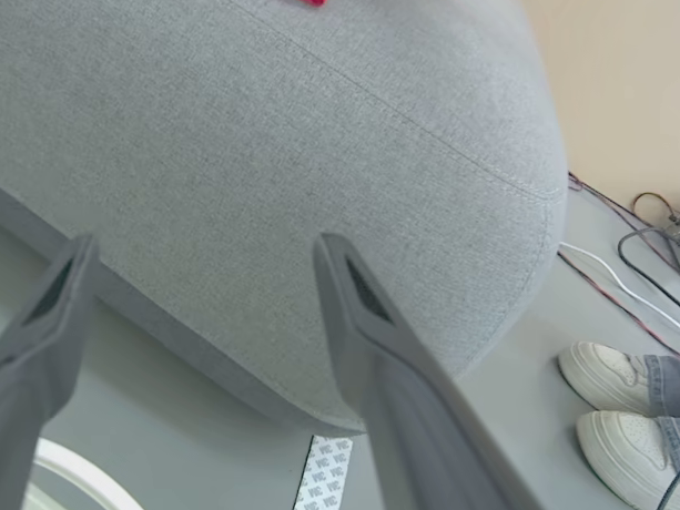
**Work out how far the spot at pixel (655, 498) is from the camera's viewpoint. Roughly is fine.**
approx. 76 cm

**Please tell me the depth of the spot at pixel (678, 275) as seen from the camera. Roughly is fine.**
approx. 146 cm

**The spot at pixel (226, 345): more than 20 cm from the lens or not? Write 1 for yes and 0 for no.**
1

**Compare the depth of the spot at pixel (422, 54) and the spot at pixel (574, 495). Which is farther?**
the spot at pixel (574, 495)

**Depth estimate for the spot at pixel (138, 412), please. Roughly is fine.**
approx. 44 cm

